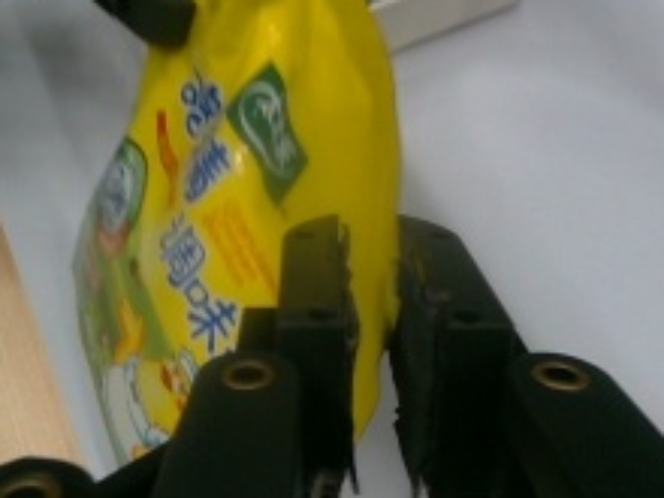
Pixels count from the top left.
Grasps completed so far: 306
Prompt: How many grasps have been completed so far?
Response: 306 grasps have been completed so far.

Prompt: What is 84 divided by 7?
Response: 12

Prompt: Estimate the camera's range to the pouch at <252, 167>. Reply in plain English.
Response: Depth: 154 mm.

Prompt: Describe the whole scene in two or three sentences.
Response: A black two-fingered gripper is positioned around the edge of a bright yellow package printed with blue Chinese characters and a green logo. The background is mostly a plain whitish surface, with a strip of light brown at the left edge.

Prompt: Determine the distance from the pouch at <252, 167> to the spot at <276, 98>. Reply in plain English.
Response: 21 mm or so.

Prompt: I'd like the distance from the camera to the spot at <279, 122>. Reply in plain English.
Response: Estimated at 141 mm.

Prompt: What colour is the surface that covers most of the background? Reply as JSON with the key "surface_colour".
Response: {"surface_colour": "white"}

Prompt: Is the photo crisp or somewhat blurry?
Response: Somewhat blurry

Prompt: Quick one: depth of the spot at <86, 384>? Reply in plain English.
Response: 274 mm or so.

